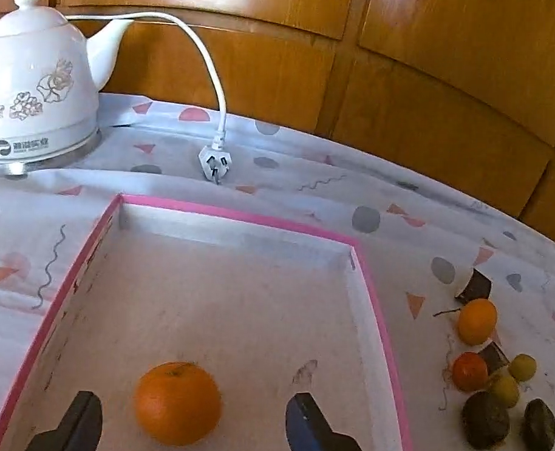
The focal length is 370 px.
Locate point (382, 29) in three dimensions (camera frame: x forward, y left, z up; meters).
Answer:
(0.418, -0.145, 0.252)

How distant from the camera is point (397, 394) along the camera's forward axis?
7.10 inches

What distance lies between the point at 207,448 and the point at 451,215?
441 millimetres

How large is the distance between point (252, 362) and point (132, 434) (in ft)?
0.262

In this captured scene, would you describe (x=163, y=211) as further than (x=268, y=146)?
No

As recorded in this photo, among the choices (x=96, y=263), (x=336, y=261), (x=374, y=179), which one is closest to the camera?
(x=96, y=263)

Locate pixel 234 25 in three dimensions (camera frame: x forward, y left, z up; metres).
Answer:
(0.421, 0.038, 0.253)

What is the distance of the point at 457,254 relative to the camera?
38.8 cm

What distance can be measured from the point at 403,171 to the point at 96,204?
0.397 metres

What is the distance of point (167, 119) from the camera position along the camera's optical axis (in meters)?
0.433

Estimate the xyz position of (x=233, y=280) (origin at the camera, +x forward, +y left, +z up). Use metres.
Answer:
(0.252, 0.030, -0.038)

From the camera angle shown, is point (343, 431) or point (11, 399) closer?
point (11, 399)

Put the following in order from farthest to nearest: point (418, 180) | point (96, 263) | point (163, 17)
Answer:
point (418, 180)
point (163, 17)
point (96, 263)

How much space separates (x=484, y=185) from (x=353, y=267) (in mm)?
391

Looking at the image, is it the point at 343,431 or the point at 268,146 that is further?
the point at 268,146

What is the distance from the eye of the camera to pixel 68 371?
0.525 ft

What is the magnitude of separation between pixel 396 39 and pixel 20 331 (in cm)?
50.0

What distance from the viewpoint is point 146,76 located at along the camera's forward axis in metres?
0.444

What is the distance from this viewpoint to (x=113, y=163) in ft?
1.168

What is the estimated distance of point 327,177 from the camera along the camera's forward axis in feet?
1.449

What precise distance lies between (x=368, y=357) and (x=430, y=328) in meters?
0.101

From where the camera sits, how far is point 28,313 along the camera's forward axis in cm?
18.5

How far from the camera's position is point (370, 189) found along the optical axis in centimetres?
45.2
